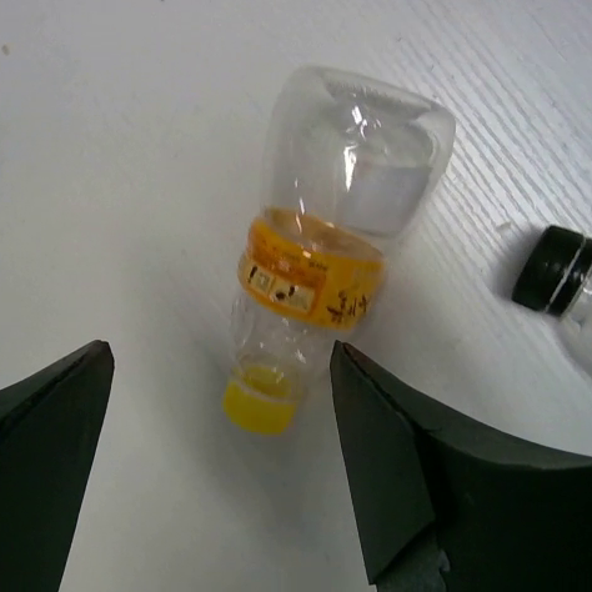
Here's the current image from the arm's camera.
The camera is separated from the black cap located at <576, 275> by 0.170 m.
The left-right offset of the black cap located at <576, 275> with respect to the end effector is 0.124 m to the right.
